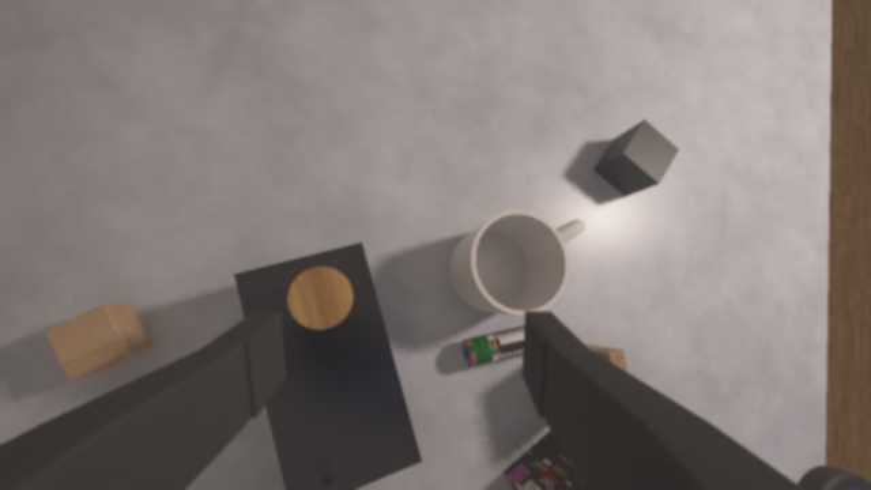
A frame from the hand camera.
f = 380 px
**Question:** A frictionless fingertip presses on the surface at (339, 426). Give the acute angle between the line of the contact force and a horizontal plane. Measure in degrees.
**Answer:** 90°

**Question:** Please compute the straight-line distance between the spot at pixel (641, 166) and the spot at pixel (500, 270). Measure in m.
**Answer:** 0.143 m

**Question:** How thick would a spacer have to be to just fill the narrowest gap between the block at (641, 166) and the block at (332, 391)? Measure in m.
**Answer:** 0.222 m

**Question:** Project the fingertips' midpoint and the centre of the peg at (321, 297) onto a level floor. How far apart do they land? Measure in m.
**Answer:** 0.034 m

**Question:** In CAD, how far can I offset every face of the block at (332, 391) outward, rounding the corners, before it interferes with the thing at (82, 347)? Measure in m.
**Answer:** 0.068 m

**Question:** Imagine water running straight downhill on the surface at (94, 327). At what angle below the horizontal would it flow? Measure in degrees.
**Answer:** 0°

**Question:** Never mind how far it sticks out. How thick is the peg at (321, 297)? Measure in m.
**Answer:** 0.029 m

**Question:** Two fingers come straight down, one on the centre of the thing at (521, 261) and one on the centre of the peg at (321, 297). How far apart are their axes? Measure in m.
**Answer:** 0.127 m

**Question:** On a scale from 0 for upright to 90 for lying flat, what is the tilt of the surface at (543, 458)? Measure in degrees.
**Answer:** 0°

